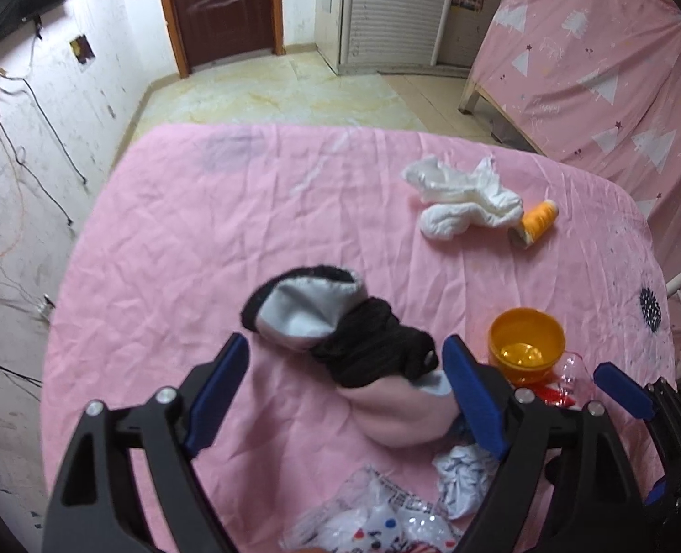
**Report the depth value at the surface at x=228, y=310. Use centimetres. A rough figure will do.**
13 cm.

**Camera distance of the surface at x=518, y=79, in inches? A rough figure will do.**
Around 38 in.

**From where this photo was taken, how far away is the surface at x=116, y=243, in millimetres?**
146 mm, roughly.

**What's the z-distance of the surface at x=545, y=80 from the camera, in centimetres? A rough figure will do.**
Depth: 82 cm.

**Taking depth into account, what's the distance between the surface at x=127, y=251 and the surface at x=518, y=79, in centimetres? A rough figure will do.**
Approximately 167 cm.

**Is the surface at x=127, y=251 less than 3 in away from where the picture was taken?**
No.

